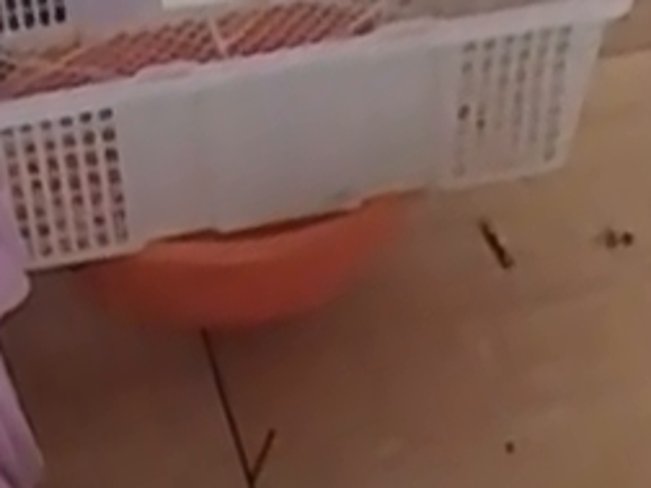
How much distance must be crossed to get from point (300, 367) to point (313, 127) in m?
0.194

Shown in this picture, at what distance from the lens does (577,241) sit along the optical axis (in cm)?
129.8

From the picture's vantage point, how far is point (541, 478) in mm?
1173

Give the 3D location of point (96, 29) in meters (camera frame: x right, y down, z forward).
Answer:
(-0.185, -0.174, 1.303)

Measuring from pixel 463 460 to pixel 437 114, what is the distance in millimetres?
248

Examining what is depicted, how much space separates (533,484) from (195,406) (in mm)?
241

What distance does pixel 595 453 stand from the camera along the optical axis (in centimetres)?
118.7

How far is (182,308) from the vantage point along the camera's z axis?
46.34 inches

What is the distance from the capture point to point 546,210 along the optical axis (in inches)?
52.10

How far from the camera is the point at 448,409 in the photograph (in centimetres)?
116.5

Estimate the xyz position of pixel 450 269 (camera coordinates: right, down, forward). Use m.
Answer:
(0.093, 0.019, 1.255)

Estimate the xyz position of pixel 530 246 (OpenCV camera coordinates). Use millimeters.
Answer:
(157, 1, 1295)

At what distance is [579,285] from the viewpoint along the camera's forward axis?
1.292 meters

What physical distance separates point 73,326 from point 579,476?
0.370 m

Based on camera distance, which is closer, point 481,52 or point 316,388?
point 481,52

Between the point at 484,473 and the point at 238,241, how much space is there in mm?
233

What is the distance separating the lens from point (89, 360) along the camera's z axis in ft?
3.909

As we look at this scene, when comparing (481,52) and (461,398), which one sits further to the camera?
(461,398)

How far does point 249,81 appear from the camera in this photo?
40.47 inches

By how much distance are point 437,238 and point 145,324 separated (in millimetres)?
240
